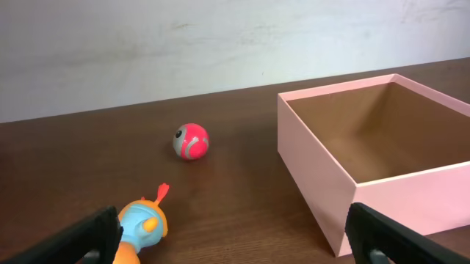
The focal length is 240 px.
Question: Is the container @ (316, 184)'s pixel x-coordinate less than half the image width?
Answer: no

Question: On a centred gripper, which side is a bumper pad against the orange-and-blue toy least needed, right or left?
Answer: right

Question: Would a stick that only spans the distance from the camera to the orange-and-blue toy be long enough to touch the red ball from the camera?
Answer: no

Question: If the orange-and-blue toy were shoved to the left across the picture, would it head toward the edge or the middle?
Answer: the edge

